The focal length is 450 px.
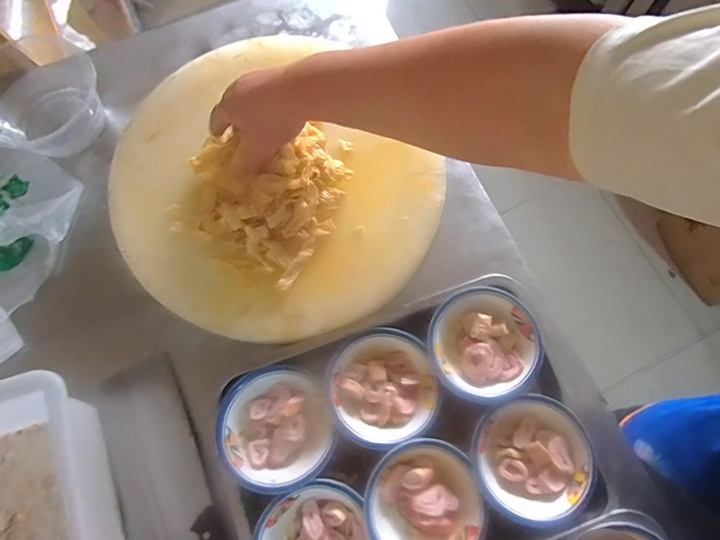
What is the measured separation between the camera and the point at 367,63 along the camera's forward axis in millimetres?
337

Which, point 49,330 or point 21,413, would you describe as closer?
point 21,413

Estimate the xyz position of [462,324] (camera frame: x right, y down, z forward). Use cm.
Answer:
(12.3, 6.6, 53.1)

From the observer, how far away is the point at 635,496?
498mm

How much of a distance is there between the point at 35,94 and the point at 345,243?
1.642ft

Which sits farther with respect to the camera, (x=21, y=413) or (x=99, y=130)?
(x=99, y=130)

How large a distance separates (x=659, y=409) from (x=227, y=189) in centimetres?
65.2

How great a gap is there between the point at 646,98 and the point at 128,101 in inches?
26.40

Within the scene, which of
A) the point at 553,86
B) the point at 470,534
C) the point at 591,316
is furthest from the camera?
the point at 591,316

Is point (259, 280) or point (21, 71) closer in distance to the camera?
point (259, 280)

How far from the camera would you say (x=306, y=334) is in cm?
50.0

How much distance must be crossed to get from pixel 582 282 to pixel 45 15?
148.7 cm

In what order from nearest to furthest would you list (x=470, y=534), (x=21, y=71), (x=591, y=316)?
1. (x=470, y=534)
2. (x=21, y=71)
3. (x=591, y=316)

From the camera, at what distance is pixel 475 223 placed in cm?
59.5

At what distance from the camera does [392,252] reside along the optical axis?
1.713ft

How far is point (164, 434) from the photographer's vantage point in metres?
0.569

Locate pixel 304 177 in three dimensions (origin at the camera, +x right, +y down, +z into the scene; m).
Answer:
(-0.061, -0.103, 0.499)

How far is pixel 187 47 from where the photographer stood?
0.677 m

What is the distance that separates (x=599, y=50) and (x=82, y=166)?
64.5cm

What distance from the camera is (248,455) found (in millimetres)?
490

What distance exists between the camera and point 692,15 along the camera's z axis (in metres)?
0.216

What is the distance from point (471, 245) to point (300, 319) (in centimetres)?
24.7

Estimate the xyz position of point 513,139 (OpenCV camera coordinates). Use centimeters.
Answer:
(10.8, -9.1, 30.9)
